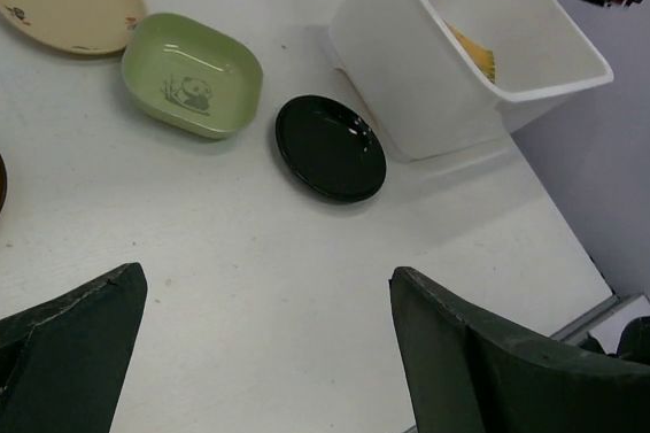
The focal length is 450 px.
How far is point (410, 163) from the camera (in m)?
0.608
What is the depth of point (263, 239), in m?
0.452
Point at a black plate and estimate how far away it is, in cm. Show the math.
Position in the image: (332, 151)
Edge pixels: (280, 110), (380, 186)
Size in the image = sqrt((380 - 280)^2 + (186 - 110)^2) = 126 px
Real size: about 14.8 cm
Distance = focal length * real size / size in the image = 450 * 14.8 / 126 = 52.9 cm
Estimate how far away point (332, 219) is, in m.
0.503
